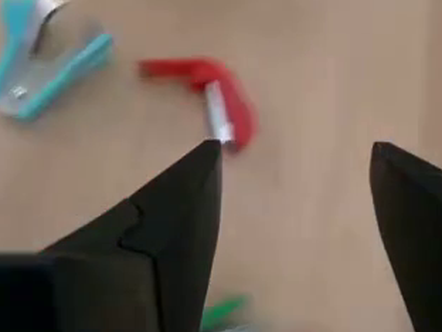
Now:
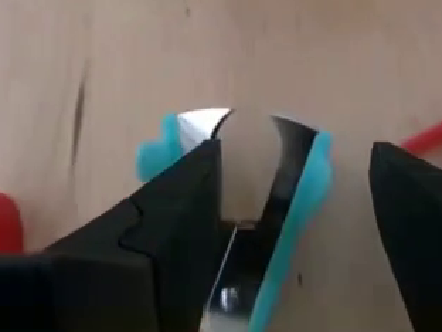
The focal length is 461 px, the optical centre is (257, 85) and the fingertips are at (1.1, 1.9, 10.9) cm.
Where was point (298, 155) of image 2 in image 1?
[87, 37]
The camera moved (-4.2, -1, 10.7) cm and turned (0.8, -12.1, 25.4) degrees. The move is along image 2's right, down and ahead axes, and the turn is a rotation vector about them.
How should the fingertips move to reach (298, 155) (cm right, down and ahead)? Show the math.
Same point in image 1: (87, 37)
Lens distortion: small
Corrected for the turn = (87, 37) rotated by (-0.8, 12.1, -25.4) degrees = (186, 98)
Shift in x = 186 - 298 = -112 px
Pixels from centre = 186 - 257 = -71 px
Depth = (focal length * move right - pixels from centre * move ahead) / shift = (461 * (-4.2) - (-71) * 10.7) / (-112) = (-1936.2 - (-759.7)) / (-112) = -1176.5 / (-112) = 10.5 cm
Right of the camera = (x - centre x) * depth / focal length = (298 - 257) * 10.5 / 461 = 0.9 cm
Down from the camera = (y - centre y) * depth / focal length = (155 - 85) * 10.5 / 461 = 1.6 cm
From the fingertips = (right, down, depth) - fingertips = (0.9, 1.6, 10.5) - (1.1, 1.9, 10.9) = (-0.2, -0.3, -0.4) cm
Would closing now pinch that exact spot? yes
